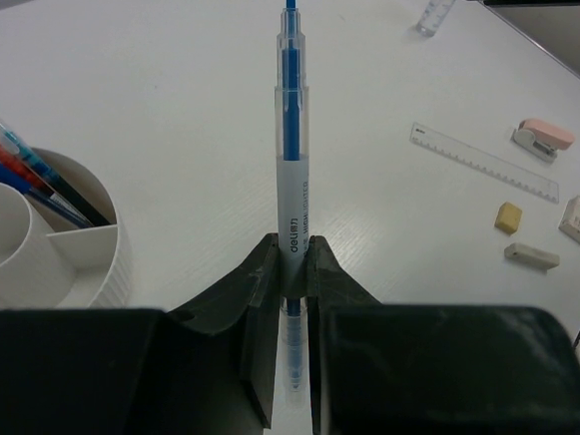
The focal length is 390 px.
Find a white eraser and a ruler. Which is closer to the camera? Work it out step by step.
White eraser: at (540, 259), depth: about 42.3 cm
Ruler: at (427, 138), depth: about 49.4 cm
Comparison: 42.3 < 49.4
Answer: white eraser
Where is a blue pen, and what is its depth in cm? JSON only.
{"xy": [291, 91], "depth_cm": 11.1}
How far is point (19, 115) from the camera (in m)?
0.382
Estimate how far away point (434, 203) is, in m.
0.446
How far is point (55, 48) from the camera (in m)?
0.432
